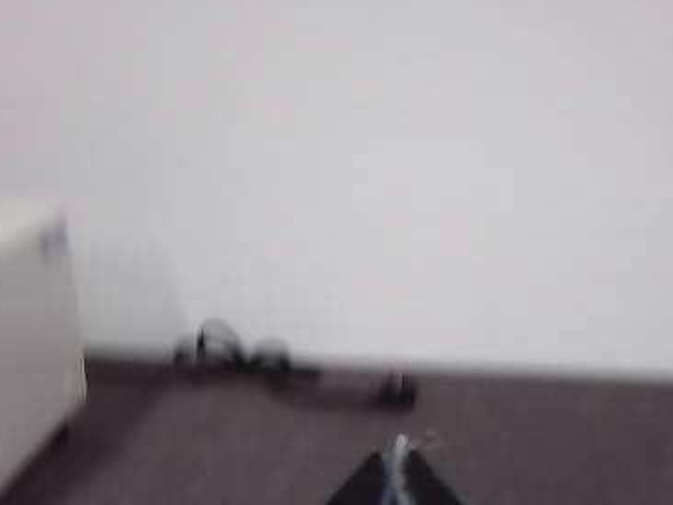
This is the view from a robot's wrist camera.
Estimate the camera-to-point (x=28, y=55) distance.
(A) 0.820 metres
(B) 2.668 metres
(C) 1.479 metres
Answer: (A)
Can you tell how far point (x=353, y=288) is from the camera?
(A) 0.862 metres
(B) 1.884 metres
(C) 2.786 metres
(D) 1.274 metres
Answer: (A)
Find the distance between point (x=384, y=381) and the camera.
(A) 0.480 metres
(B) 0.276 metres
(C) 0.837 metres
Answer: (C)
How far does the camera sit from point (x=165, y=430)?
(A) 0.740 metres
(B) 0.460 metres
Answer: (A)
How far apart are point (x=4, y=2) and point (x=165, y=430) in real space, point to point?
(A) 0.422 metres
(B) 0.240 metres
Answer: (A)
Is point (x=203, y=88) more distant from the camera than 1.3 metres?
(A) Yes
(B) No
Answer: (B)
